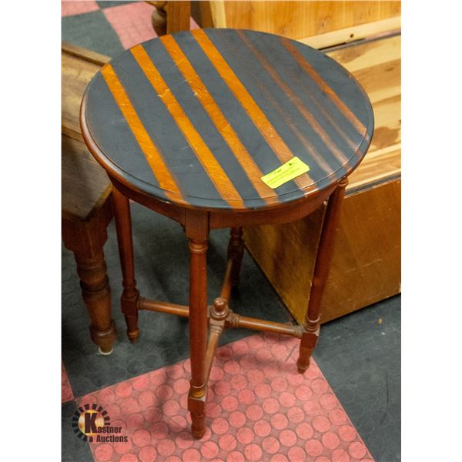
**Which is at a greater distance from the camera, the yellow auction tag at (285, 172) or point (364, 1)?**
Point (364, 1)

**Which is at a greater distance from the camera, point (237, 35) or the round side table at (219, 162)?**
Point (237, 35)

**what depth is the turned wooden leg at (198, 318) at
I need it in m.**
Around 1.596 m

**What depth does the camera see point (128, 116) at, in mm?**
Around 1534 mm

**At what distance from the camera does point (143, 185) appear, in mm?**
Around 1431 mm

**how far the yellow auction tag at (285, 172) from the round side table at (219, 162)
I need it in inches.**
Around 4.2 in

